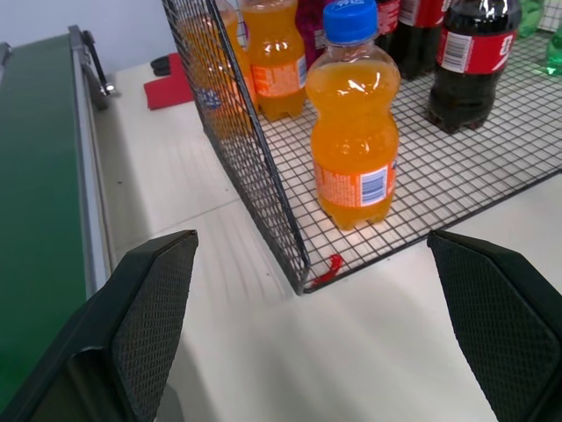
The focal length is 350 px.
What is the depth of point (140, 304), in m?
0.07
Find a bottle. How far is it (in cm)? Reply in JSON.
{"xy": [479, 26], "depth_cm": 28.0}
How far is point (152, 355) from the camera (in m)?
0.07
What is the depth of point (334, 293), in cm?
25.0
